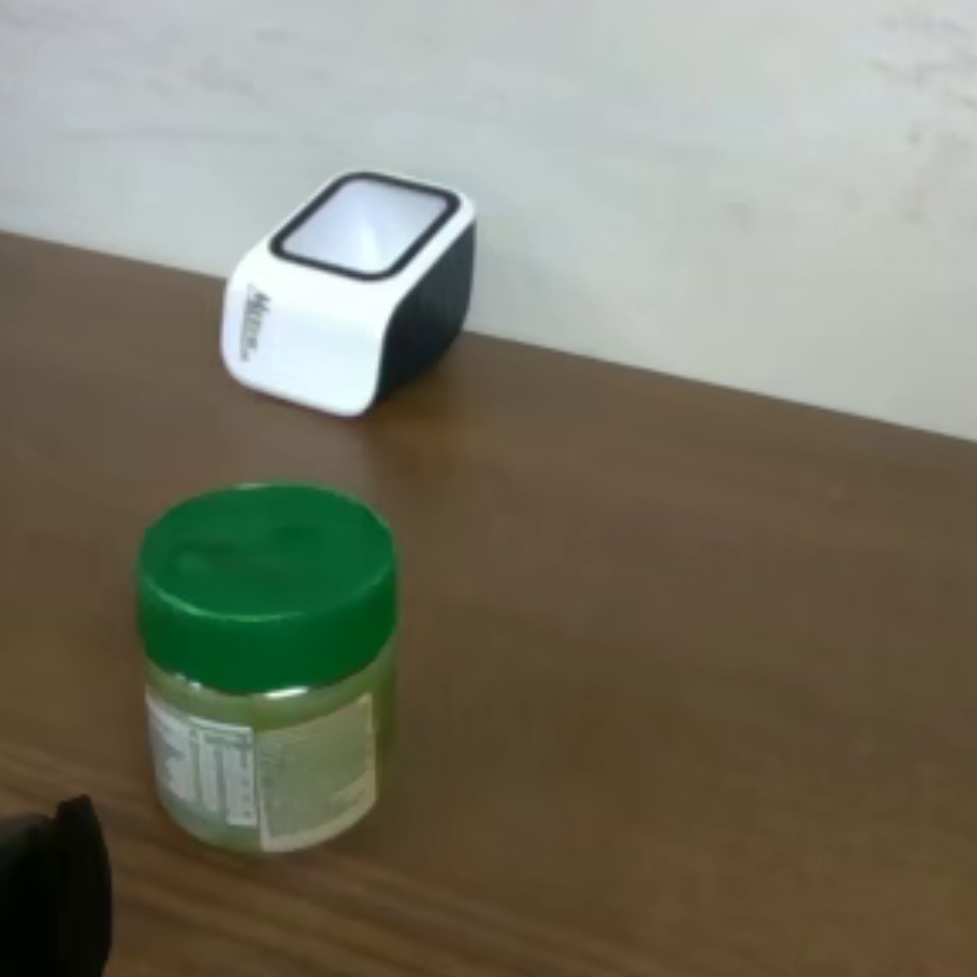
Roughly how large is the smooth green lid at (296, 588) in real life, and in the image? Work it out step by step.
Actual size ~ 6.1 cm
Opposite edges: (140, 588), (393, 588)
Apparent size = 393 - 140 = 253 px
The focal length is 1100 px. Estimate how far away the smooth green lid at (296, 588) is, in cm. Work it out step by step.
Depth = focal length * actual size / apparent size = 1100 * 6.1 / 253 = 26.5 cm
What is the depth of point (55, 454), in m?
0.472
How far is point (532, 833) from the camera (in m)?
0.322
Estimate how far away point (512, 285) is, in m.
0.631
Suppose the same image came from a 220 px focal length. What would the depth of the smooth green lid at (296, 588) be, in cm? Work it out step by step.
Depth = focal length * actual size / apparent size = 220 * 6.1 / 253 = 5.3 cm
